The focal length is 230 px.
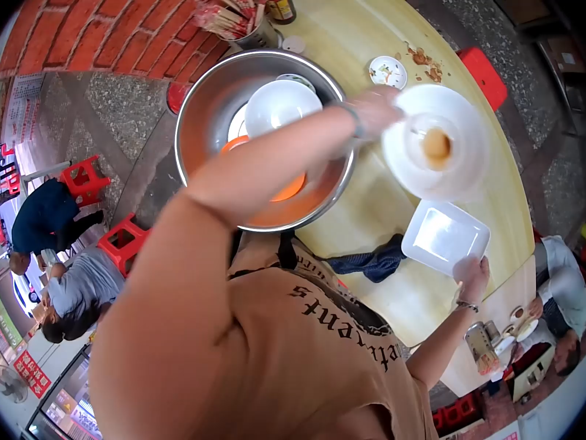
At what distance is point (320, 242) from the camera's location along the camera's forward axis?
0.618 metres

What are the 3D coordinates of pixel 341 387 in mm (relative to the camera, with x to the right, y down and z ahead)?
(42, 141, 149)

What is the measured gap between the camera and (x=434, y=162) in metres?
0.295

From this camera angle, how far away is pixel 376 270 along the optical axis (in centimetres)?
59.5

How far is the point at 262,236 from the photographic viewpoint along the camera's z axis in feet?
1.929

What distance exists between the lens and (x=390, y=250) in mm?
572

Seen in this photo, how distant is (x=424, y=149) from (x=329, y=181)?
22.5 cm

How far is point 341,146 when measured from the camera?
0.809ft

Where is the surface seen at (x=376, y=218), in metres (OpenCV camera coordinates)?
(0.218, -0.005, 0.559)

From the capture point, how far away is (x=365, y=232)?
0.584 m

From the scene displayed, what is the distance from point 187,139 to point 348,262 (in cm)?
54.8

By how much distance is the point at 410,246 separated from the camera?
0.401 metres

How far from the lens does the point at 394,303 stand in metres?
0.679

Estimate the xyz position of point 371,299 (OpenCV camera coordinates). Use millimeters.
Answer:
(261, 262, 684)
